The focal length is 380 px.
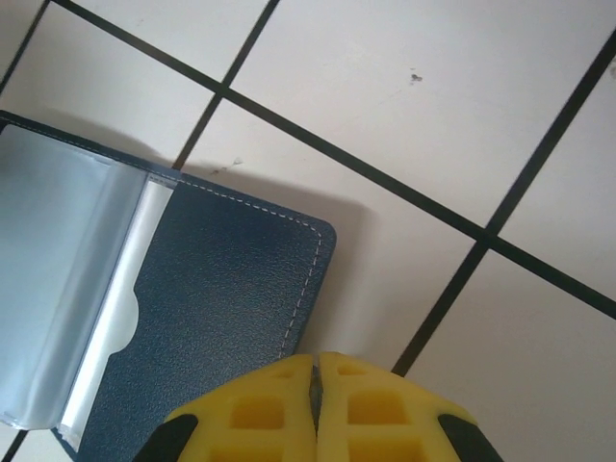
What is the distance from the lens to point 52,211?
0.427 ft

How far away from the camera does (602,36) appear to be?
102mm

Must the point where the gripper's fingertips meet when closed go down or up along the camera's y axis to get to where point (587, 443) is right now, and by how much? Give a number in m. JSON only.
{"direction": "down", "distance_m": 0.018}

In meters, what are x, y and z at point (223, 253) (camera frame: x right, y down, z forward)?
(-0.025, 0.006, 0.114)

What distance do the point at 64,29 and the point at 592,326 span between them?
21.5cm

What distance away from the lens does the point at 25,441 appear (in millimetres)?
144

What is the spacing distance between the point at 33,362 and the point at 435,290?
132 mm

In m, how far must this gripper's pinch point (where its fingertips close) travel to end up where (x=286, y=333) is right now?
0.017

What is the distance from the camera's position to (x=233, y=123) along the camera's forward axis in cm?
13.1

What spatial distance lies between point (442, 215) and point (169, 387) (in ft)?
0.315

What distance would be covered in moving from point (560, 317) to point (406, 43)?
0.090 meters

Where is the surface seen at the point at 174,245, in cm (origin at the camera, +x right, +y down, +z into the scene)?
(-4.2, 0.3, 11.9)

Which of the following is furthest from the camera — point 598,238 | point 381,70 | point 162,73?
point 162,73

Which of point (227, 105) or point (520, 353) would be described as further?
point (227, 105)

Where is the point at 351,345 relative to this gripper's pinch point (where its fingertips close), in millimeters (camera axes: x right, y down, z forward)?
(11, -2, 20)

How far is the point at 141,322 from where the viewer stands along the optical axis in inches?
4.72

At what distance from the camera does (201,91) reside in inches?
5.35

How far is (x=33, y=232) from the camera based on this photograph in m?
0.132

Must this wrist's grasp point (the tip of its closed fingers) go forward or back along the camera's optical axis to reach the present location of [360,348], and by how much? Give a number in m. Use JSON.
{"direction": "forward", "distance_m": 0.019}

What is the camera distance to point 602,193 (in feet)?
0.323

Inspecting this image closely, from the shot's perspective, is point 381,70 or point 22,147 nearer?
point 381,70

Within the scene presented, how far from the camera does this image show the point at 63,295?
0.410ft

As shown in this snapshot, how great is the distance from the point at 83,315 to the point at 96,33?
0.369 feet

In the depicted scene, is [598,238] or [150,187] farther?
[150,187]

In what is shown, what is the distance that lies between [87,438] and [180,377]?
0.134 feet

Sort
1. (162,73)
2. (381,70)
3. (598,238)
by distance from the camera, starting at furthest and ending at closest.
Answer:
(162,73)
(381,70)
(598,238)

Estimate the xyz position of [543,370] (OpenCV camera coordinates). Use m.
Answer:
(0.062, 0.035, 0.099)
